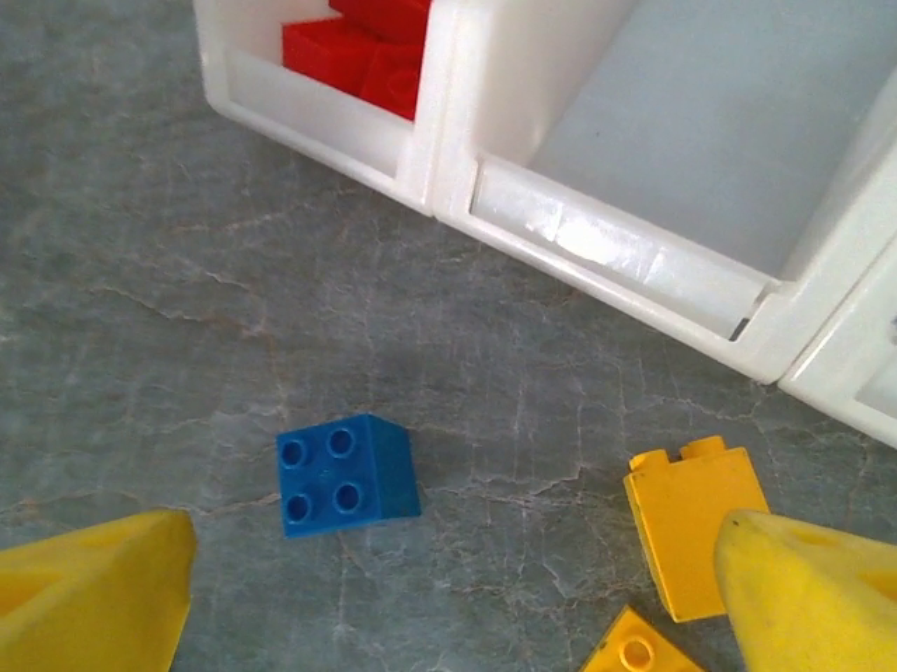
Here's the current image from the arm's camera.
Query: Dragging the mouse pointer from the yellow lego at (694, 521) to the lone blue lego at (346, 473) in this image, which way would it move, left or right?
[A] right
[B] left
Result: [B]
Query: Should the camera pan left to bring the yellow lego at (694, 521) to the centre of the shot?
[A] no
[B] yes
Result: [A]
